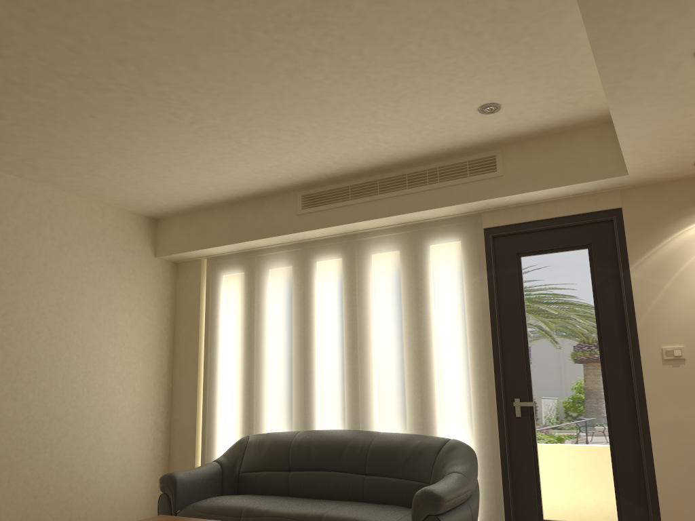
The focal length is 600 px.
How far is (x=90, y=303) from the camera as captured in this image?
5.39m

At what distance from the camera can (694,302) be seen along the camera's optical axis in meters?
3.98

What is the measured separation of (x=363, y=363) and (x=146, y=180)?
2.39 m

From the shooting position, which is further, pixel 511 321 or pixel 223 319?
pixel 223 319

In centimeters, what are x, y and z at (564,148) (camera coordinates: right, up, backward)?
(154, 80, -428)

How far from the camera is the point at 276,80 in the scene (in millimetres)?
3505

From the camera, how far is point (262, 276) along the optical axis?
5.76m

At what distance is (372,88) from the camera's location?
362 cm

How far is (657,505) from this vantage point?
12.7 ft

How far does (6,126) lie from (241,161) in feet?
5.26

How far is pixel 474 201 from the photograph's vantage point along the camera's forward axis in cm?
454

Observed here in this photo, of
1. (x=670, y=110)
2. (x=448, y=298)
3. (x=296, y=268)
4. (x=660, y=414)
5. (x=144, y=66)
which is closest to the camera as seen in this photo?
(x=670, y=110)

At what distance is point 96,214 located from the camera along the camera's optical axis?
556 centimetres

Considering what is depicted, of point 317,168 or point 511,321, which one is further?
point 317,168

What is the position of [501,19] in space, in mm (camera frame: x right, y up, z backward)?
(760, 1192, -2974)

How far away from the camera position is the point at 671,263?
4.09m

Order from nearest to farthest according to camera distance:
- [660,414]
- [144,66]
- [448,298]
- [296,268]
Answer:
[144,66] → [660,414] → [448,298] → [296,268]

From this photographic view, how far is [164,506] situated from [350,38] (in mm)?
3599

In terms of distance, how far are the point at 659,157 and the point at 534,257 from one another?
1180 millimetres

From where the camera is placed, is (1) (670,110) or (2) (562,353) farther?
(2) (562,353)

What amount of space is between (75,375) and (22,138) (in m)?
2.08

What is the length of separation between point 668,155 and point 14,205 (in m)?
4.82

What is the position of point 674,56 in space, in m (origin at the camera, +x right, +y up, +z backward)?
(1.41, 0.88, -2.60)
